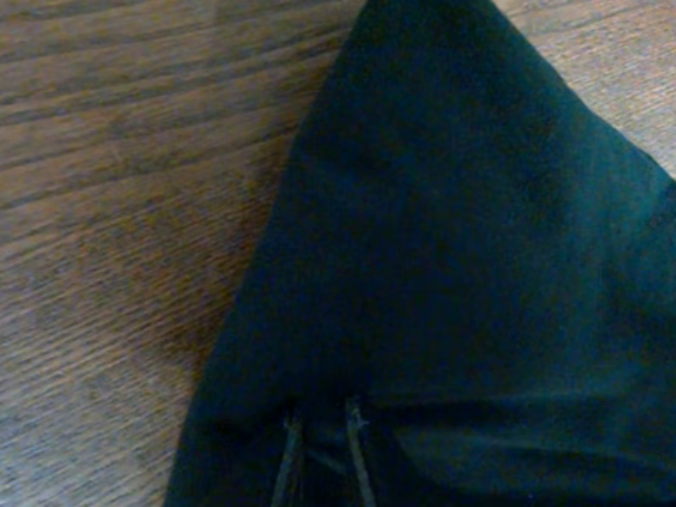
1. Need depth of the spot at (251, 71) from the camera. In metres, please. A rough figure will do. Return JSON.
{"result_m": 0.10}
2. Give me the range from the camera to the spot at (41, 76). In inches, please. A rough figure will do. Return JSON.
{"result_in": 3}
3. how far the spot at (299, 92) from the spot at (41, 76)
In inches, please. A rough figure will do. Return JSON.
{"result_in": 2}
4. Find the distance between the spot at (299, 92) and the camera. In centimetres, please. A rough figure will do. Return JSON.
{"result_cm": 10}
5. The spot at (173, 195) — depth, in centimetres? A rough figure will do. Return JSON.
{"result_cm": 9}
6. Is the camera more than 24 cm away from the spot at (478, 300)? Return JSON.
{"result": false}
